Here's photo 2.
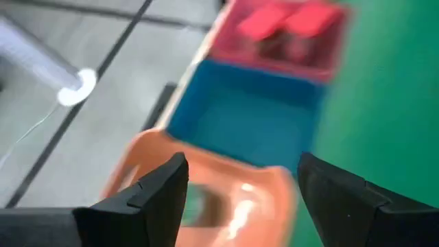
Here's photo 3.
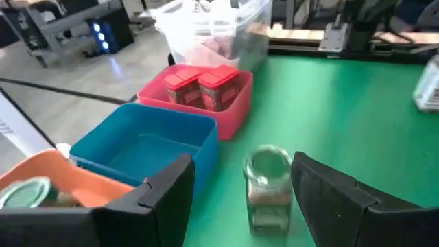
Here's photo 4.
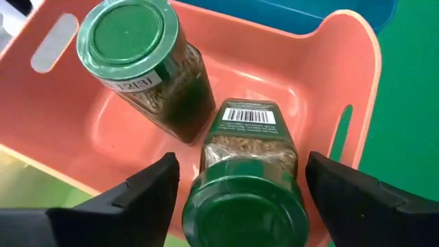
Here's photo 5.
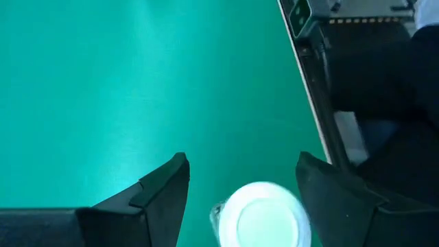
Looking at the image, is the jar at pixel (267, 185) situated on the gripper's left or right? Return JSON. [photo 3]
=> {"answer": "right"}
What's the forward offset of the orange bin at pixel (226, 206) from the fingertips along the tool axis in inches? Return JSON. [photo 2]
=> {"answer_in": 6}
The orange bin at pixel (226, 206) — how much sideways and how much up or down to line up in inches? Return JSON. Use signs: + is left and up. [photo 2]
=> {"left_in": 0, "up_in": -6}
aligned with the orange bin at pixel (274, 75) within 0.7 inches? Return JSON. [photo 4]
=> {"answer": false}
